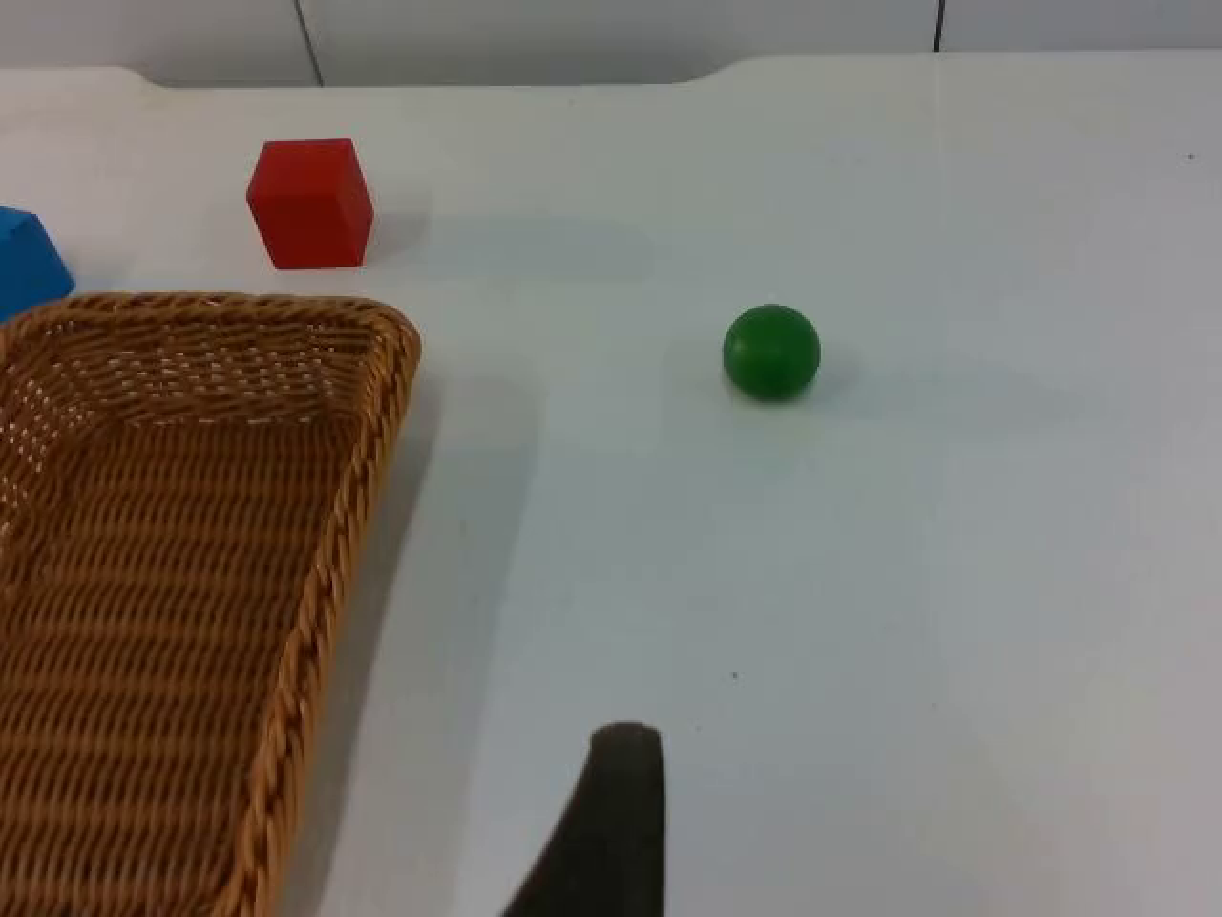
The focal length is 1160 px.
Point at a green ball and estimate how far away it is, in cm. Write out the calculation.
Position in the image: (774, 352)
Endpoints: (722, 353), (820, 353)
Apparent size = 820 - 722 = 98 px
True size ≈ 4.4 cm
Depth = focal length · true size / apparent size = 1160 · 4.4 / 98 = 52.1 cm
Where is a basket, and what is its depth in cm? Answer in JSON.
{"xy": [373, 440], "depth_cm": 46.0}
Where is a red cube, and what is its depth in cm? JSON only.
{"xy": [310, 201], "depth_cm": 59.7}
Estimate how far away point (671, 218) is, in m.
0.637
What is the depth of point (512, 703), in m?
0.447
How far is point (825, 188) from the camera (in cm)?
64.2
